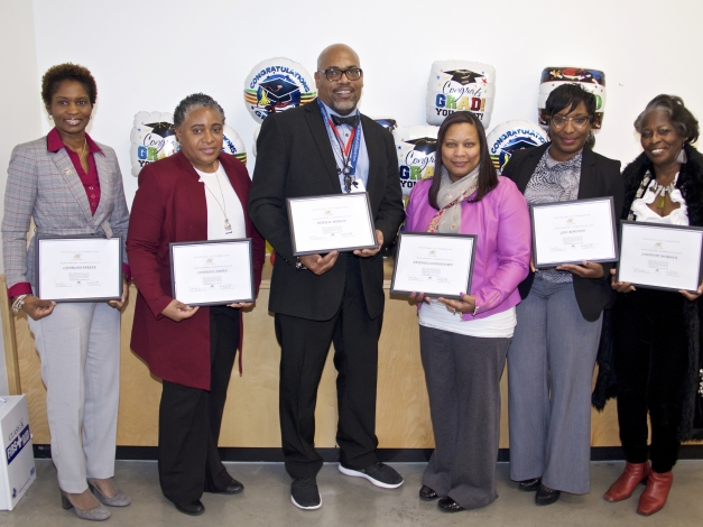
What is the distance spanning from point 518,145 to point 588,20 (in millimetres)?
1055

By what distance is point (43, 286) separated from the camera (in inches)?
93.2

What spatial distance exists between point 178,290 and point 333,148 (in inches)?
31.2

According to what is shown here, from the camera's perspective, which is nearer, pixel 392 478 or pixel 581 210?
pixel 581 210

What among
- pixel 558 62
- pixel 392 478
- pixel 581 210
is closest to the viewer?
pixel 581 210

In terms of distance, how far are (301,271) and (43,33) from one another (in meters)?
2.20

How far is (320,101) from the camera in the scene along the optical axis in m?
2.50

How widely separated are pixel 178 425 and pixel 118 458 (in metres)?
0.87

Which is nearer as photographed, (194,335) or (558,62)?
(194,335)

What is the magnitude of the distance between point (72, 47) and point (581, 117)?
2715mm

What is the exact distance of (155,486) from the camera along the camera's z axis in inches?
115

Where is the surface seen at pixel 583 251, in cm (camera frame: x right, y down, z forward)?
(87, -4, 236)

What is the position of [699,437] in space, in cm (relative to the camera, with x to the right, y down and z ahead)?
(150, 75, 272)

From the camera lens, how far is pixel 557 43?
358cm

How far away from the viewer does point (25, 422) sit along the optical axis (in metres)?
2.89

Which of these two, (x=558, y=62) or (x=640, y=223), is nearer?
(x=640, y=223)

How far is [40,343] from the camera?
8.06 ft

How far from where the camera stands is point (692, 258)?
2.35 m

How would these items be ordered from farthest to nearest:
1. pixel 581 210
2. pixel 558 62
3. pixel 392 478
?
1. pixel 558 62
2. pixel 392 478
3. pixel 581 210

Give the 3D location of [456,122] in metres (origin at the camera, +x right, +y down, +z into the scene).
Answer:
(0.39, -0.52, 2.32)

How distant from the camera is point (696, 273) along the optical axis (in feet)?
7.69

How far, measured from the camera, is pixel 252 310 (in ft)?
9.76

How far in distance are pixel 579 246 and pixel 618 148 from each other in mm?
1658
